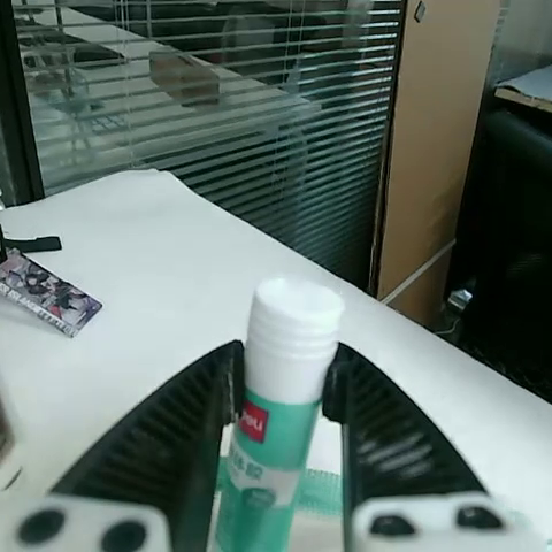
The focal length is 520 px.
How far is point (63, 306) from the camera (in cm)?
50.5
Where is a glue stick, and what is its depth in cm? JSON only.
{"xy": [291, 344], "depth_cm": 12.7}
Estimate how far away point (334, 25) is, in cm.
102.4
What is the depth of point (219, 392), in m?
0.115
